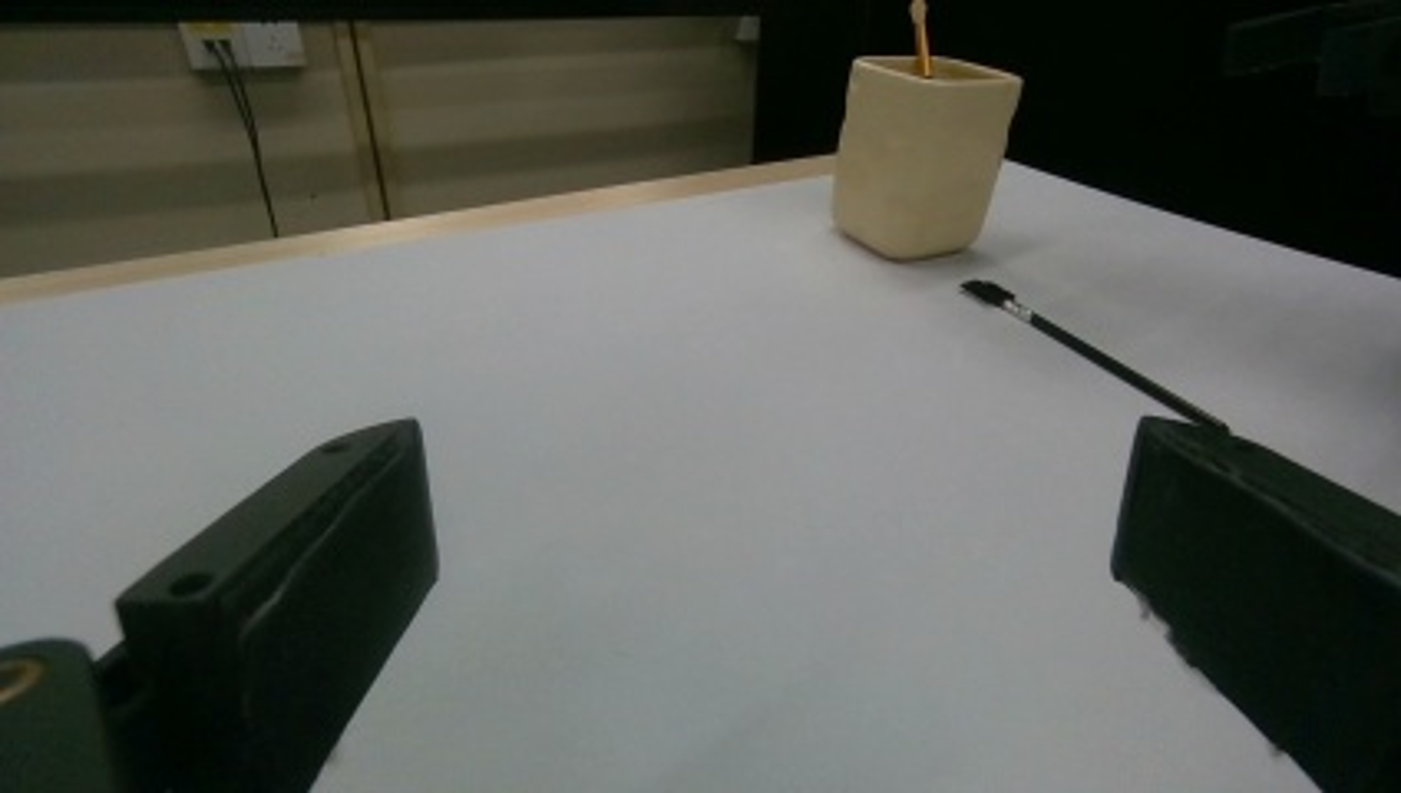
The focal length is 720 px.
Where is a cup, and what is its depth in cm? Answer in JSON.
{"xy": [920, 147], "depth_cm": 41.9}
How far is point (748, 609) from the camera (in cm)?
22.5
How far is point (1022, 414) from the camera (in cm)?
32.6
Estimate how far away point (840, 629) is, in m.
0.220
